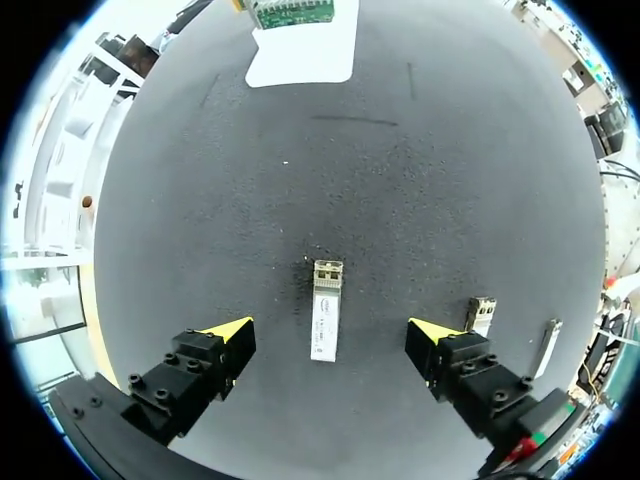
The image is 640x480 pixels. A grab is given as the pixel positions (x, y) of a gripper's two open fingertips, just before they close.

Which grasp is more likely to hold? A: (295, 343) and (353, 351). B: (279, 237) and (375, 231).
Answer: A

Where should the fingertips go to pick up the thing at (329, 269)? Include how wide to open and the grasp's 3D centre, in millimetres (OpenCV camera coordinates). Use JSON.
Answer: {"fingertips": [[293, 310], [359, 315]], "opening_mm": 37, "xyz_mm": [-2, 37, 110]}

